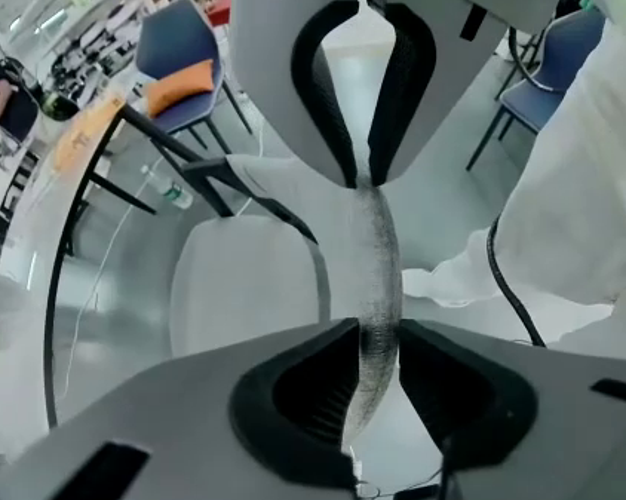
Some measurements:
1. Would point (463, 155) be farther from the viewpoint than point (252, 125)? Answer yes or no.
no
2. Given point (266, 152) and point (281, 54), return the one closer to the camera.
point (281, 54)
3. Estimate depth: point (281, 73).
0.065 meters
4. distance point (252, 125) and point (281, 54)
1.526 meters
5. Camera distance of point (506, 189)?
0.825 meters
